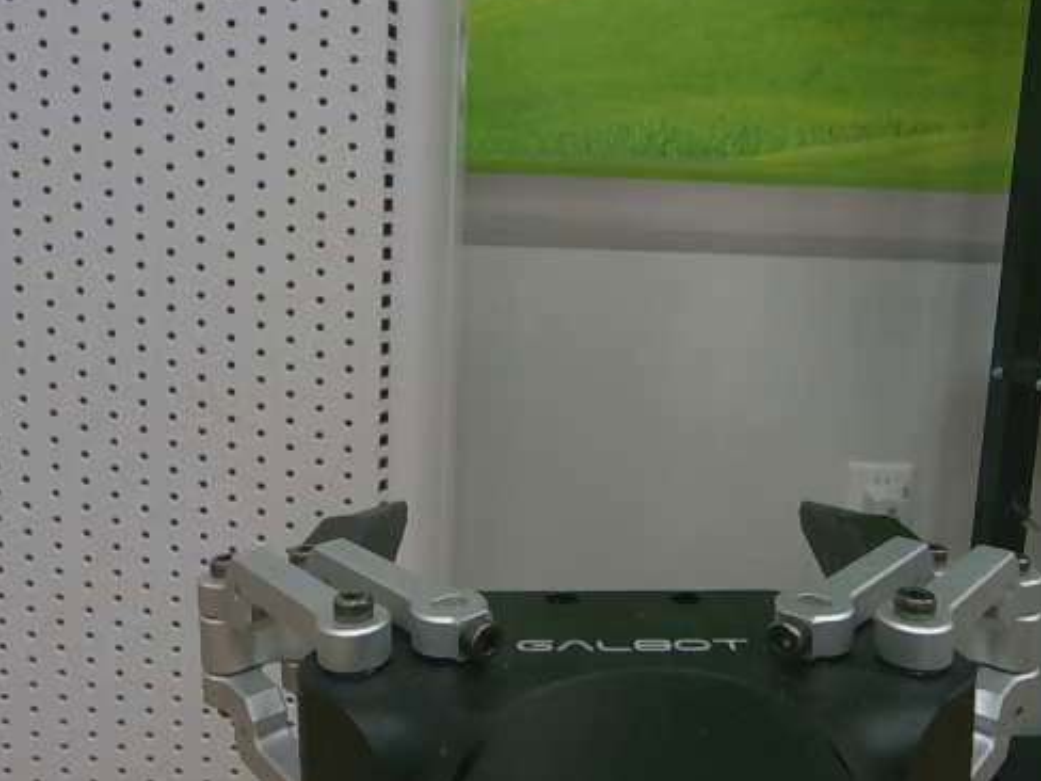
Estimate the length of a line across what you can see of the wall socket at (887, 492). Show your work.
Actual span ≈ 8.2 cm
Edges: (850, 492), (914, 492)
Span in pixels = 914 - 850 = 64 px
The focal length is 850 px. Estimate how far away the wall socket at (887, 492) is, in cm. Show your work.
Distance = focal length · actual span / span in pixels = 850 · 8.2 / 64 = 108.9 cm
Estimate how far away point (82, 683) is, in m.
0.51
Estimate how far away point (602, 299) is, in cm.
102.7
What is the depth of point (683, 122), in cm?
100.3
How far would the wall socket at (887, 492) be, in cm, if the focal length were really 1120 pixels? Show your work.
Distance = focal length · actual span / span in pixels = 1120 · 8.2 / 64 = 143.5 cm
